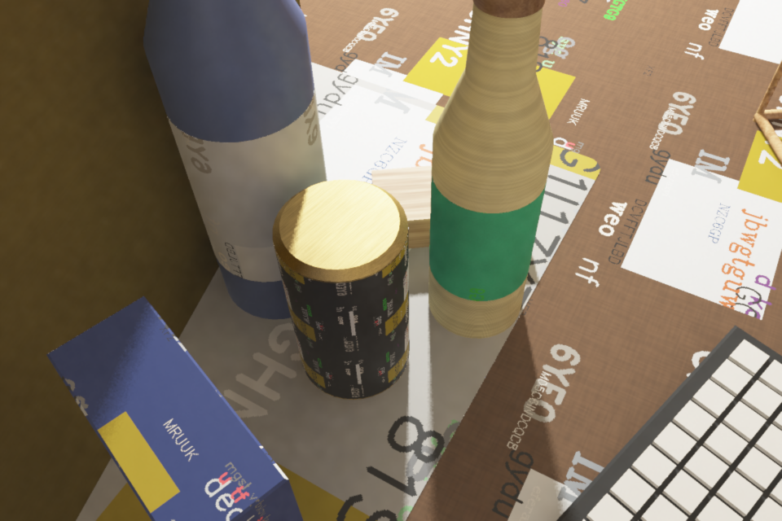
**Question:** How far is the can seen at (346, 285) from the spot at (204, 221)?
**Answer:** 12cm

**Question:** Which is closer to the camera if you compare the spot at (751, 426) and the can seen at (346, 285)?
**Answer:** the can seen at (346, 285)

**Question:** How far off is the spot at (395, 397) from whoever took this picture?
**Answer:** 42cm

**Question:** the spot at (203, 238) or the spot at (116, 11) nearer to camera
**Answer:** the spot at (116, 11)

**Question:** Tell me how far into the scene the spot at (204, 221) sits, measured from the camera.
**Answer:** 41cm

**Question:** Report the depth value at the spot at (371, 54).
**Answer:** 63cm

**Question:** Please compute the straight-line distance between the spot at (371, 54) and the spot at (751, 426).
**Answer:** 42cm

